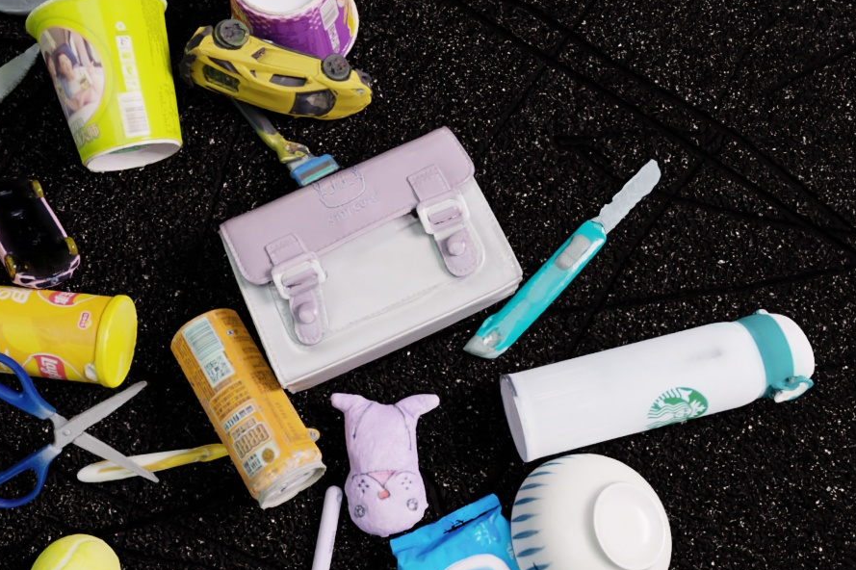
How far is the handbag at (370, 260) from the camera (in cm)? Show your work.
Edge pixels: (249, 312), (490, 207)
Physical size across the view ≈ 20.3 cm
Size in the image = √((490 − 249)² + (312 − 207)²) = 263 px
Focal length ≈ 880 px
Distance from the camera = focal length × physical size ÷ size in the image = 880 × 20.3 ÷ 263 = 67.9 cm
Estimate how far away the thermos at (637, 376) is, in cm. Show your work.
Edge pixels: (507, 421), (811, 346)
Physical size across the view ≈ 23.6 cm
Size in the image = √((811 − 507)² + (421 − 346)²) = 313 px
Distance from the camera = focal length × physical size ÷ size in the image = 880 × 23.6 ÷ 313 = 66.4 cm
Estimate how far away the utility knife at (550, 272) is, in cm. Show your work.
Edge pixels: (475, 355), (659, 171)
Physical size across the view ≈ 21.0 cm
Size in the image = √((659 − 475)² + (355 − 171)²) = 260 px
Distance from the camera = focal length × physical size ÷ size in the image = 880 × 21.0 ÷ 260 = 71.1 cm
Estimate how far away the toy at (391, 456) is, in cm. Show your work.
Edge pixels: (385, 404), (385, 536)
Physical size across the view ≈ 10.1 cm
Size in the image = 536 − 404 = 132 px
Distance from the camera = focal length × physical size ÷ size in the image = 880 × 10.1 ÷ 132 = 67.3 cm
